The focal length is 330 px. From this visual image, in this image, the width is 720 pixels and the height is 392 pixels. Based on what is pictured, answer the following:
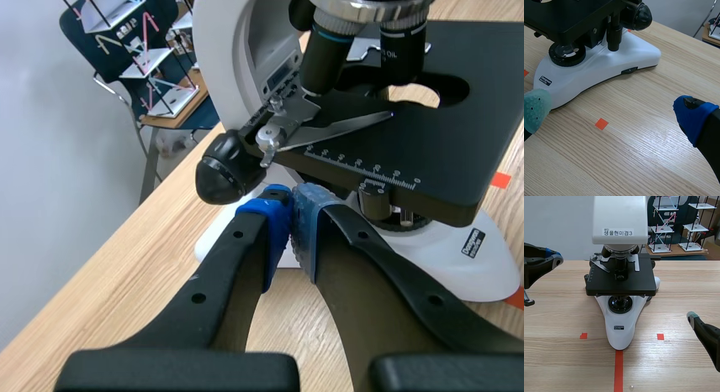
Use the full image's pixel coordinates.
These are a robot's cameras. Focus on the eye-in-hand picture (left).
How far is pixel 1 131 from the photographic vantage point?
990mm

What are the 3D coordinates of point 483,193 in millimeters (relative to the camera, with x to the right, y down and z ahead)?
(93, -1, 138)

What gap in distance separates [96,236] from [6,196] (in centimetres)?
34.3

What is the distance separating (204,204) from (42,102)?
995 millimetres

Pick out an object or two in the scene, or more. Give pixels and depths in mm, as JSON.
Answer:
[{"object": "stage clip", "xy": [327, 127], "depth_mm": 188}]

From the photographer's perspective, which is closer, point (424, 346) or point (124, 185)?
point (424, 346)

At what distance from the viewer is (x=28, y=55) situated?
107.6 cm

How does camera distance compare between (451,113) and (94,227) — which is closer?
(451,113)

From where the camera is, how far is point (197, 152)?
52.4cm

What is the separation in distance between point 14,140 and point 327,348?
1.15 m

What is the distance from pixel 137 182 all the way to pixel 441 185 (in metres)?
1.48

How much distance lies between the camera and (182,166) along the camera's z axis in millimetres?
512

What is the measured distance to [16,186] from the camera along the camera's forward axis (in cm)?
101.8

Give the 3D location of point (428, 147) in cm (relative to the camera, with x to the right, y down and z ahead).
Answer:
(8.0, -2.3, 15.8)

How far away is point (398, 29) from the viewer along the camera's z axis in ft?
0.51

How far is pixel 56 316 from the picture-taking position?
41.1cm

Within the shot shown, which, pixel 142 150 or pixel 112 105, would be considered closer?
pixel 112 105

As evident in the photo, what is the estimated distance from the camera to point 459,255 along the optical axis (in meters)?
0.25
